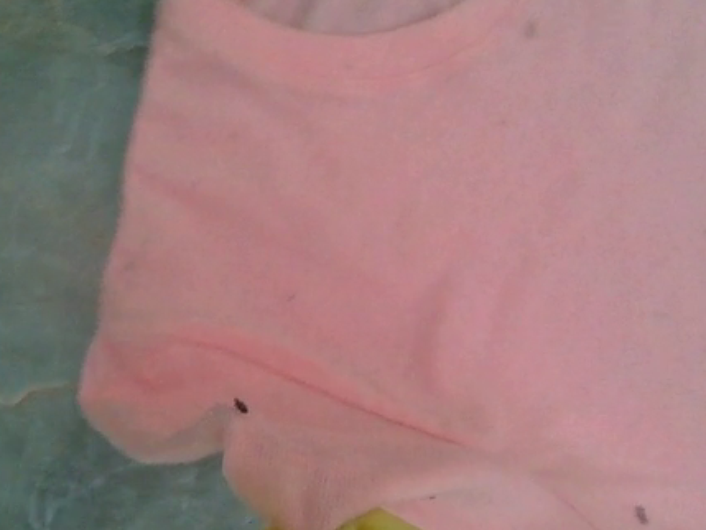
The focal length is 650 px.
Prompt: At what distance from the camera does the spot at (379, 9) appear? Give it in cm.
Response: 24.6 centimeters

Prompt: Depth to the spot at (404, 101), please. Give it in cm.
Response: 24.6 centimeters

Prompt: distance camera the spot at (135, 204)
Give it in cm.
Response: 21.5 centimeters

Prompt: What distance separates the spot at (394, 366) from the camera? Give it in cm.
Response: 23.5 centimeters

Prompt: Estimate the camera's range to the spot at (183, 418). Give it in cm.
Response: 20.8 centimeters

